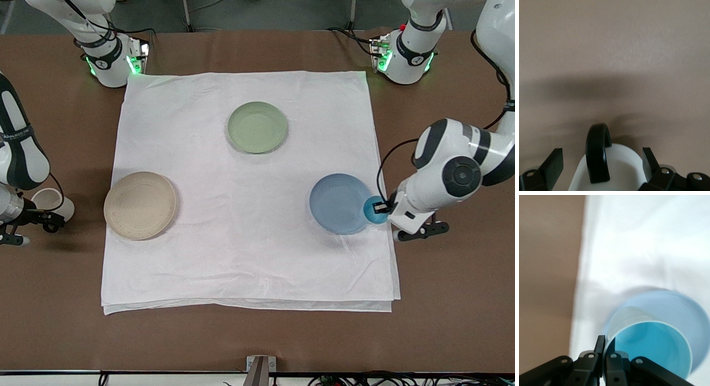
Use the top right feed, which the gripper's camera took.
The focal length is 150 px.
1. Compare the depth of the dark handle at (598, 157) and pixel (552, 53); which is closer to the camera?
Should be the dark handle at (598, 157).
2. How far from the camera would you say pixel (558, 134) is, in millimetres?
The camera is 193 mm from pixel (558, 134).
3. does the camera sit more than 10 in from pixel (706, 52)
no
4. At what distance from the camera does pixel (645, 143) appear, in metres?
0.194 m.
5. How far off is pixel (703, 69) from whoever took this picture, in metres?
It's about 0.179 m away.
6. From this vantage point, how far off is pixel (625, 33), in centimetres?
17.3 cm, roughly.
